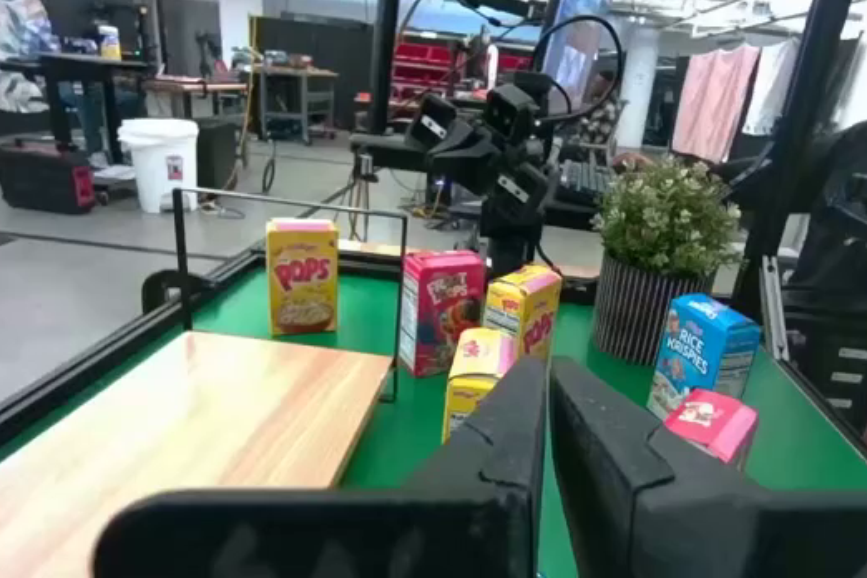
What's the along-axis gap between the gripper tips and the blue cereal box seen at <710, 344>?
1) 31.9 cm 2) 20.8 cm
1
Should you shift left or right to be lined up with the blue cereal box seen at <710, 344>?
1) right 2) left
1
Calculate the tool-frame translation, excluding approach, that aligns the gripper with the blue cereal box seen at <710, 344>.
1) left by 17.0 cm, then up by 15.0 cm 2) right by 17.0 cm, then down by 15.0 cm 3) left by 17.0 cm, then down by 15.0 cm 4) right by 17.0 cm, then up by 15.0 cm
2
